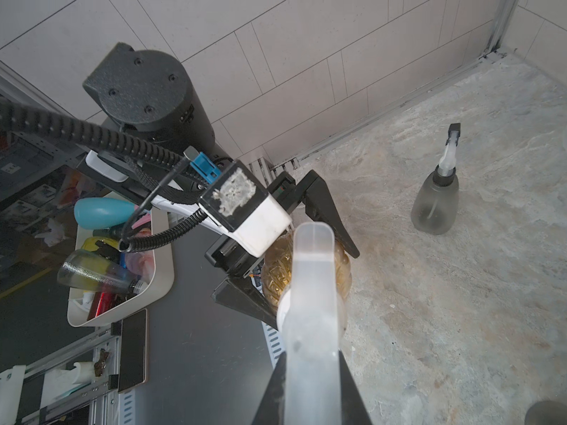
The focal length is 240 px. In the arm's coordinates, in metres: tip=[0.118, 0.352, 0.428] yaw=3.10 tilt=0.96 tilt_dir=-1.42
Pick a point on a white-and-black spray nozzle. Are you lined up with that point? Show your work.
White-and-black spray nozzle: pixel (446, 165)
Where the gripper would land if lowered straight down: (311, 361)
Error right in the image ≈ 0.156 m
Error up in the image ≈ 0.252 m
Image right, in the arm's axes = (cos(yaw), sin(yaw)) = (cos(3.10), sin(3.10)) = (-0.999, 0.042)
Image up, in the arm's axes = (-sin(yaw), cos(yaw)) = (-0.042, -0.999)
Move = error right × image right + error up × image up = 0.156 × (-0.999, 0.042) + 0.252 × (-0.042, -0.999) = (-0.166, -0.245) m
Target = tip + move = (0.118, 0.352) + (-0.166, -0.245) = (-0.048, 0.107) m
Distance to move = √((-0.166)² + (-0.245)²) = 0.296 m
Lined up (within 0.02 m)? 0.296 ≥ 0.02, so no
